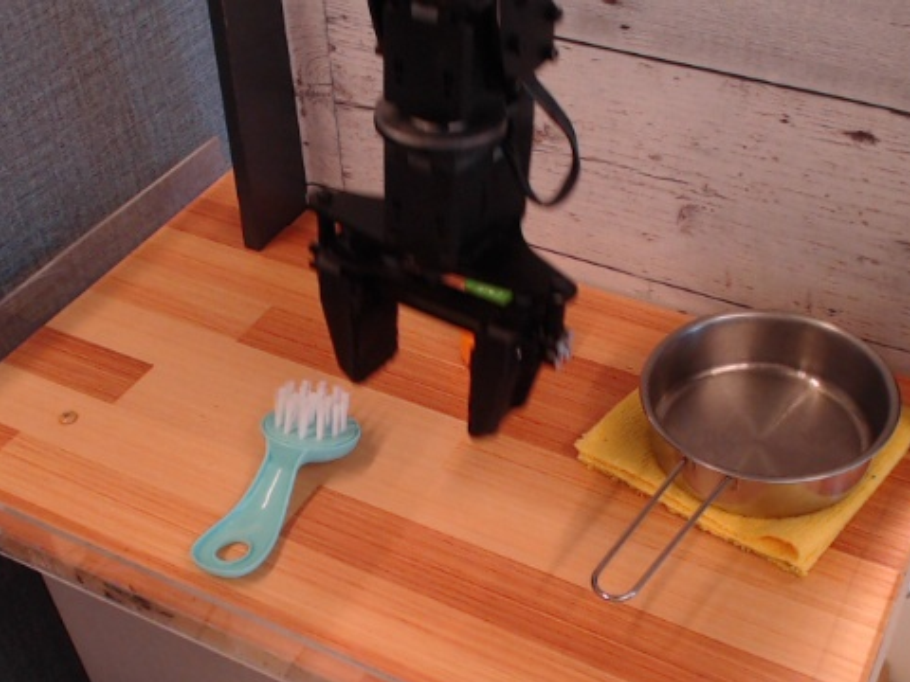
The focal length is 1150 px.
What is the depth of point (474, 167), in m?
0.35
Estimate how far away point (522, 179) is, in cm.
38.1
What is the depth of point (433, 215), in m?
0.36
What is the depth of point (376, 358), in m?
0.43
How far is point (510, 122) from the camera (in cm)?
35.7
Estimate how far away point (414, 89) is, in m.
0.33
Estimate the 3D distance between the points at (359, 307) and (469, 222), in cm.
6.2
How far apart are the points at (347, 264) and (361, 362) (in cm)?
4.2
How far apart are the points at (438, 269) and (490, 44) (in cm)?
7.2
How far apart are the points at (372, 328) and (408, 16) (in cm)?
12.6
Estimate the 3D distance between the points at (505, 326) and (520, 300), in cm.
1.1
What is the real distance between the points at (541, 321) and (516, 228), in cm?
3.4
